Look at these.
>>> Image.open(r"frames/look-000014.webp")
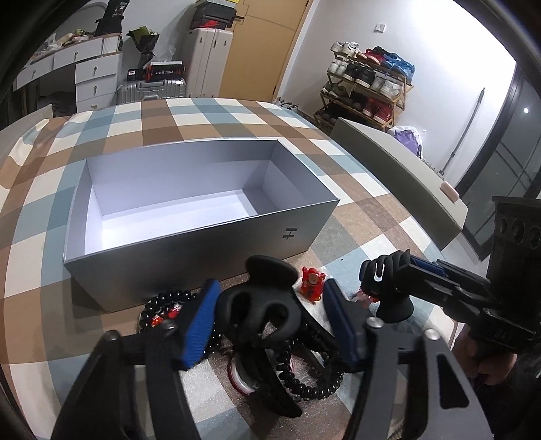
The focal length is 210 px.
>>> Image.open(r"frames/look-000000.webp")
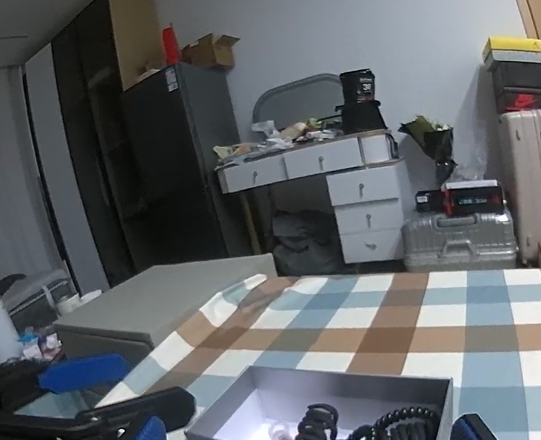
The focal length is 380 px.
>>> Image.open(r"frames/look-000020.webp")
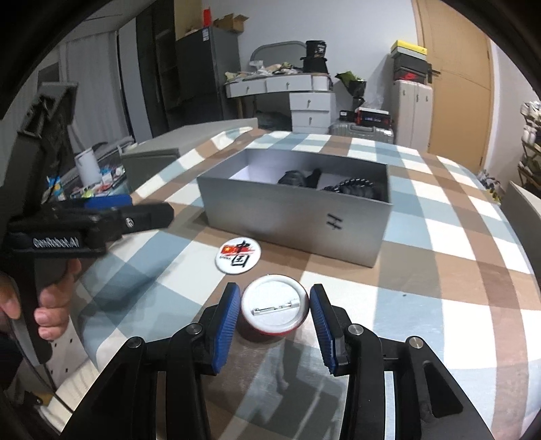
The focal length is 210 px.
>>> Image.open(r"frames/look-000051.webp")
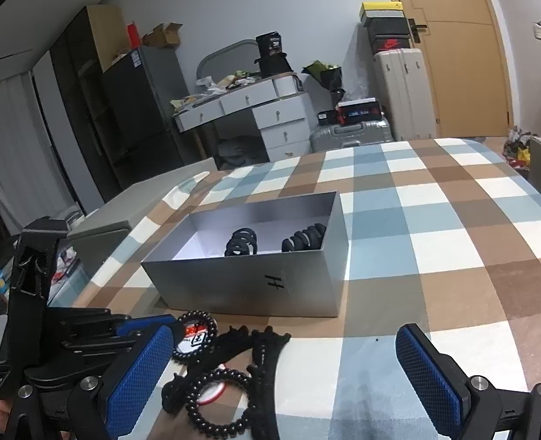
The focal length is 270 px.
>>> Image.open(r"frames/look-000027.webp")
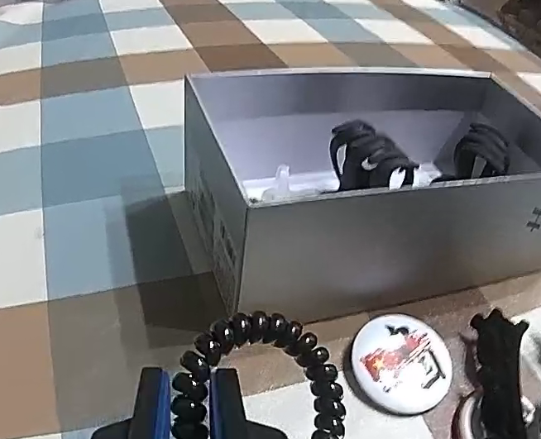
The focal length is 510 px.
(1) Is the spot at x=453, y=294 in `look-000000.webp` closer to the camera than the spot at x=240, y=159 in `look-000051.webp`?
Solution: yes
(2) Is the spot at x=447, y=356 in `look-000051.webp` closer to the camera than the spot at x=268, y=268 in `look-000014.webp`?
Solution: yes
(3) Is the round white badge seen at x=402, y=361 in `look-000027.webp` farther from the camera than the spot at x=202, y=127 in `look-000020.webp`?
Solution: no
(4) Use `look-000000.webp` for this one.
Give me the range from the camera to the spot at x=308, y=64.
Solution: roughly 86.8 inches
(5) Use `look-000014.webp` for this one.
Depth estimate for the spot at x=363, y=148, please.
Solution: roughly 17.7 inches
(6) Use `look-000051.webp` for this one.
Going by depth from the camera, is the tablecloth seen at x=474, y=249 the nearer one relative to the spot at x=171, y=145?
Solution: yes
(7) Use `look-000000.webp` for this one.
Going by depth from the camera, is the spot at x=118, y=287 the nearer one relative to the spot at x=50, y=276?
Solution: yes
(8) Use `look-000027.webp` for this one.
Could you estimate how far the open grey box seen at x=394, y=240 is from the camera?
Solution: roughly 7.3 inches
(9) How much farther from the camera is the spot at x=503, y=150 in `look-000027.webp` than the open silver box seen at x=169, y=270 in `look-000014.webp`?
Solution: 5.6 inches
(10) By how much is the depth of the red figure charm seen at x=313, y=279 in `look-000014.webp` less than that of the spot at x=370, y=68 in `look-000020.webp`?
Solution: 46.4 inches
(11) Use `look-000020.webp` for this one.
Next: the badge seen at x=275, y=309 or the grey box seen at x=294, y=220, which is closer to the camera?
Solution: the badge
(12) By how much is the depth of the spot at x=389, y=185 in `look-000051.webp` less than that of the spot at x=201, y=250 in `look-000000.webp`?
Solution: 75.5 inches
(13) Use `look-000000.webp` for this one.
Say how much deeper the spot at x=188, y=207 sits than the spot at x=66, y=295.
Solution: roughly 25.2 inches
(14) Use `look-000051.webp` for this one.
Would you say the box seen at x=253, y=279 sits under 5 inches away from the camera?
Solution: no
